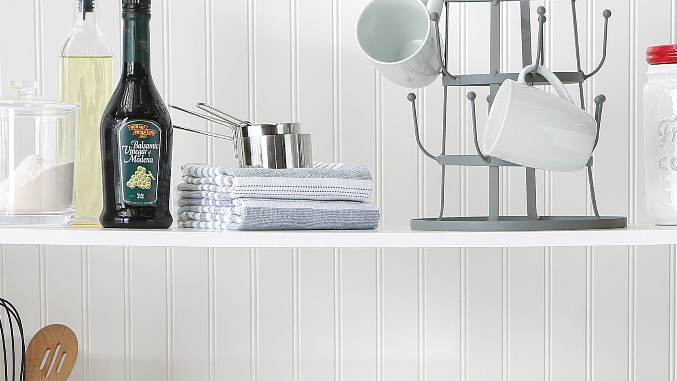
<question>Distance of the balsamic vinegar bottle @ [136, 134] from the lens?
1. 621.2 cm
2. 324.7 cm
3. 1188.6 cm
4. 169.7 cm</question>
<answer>4</answer>
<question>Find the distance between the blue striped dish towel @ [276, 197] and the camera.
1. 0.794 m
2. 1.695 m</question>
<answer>2</answer>
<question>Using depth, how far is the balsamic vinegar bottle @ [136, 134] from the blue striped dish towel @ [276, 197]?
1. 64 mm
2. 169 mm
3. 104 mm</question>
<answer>2</answer>
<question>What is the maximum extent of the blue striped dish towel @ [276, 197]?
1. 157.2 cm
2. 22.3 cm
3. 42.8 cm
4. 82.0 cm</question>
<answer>2</answer>
